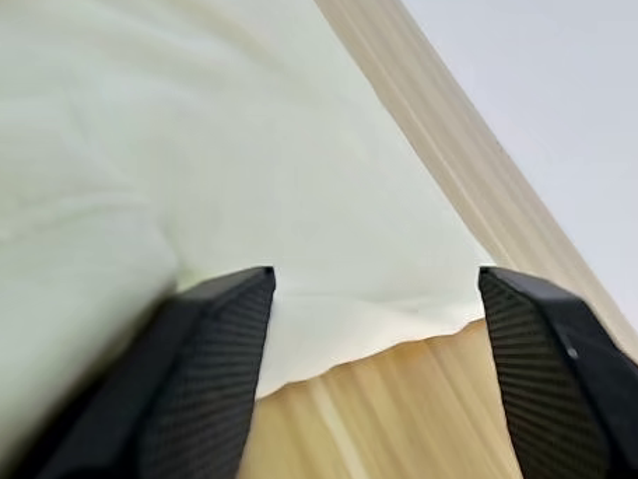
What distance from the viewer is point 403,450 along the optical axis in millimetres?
135

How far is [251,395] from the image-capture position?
0.282ft

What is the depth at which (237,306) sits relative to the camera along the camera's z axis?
78 mm

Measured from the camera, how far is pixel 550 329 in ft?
0.215

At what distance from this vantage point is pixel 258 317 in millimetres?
87

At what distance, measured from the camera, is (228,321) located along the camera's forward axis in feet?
0.245

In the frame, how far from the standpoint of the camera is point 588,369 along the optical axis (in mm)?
60

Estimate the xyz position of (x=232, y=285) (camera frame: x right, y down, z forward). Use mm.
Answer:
(-16, 9, 82)

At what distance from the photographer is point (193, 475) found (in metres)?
0.065

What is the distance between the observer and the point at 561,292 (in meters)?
0.075

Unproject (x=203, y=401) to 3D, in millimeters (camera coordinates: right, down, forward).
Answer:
(-18, 25, 67)

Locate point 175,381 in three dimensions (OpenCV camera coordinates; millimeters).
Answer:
(-20, 20, 59)
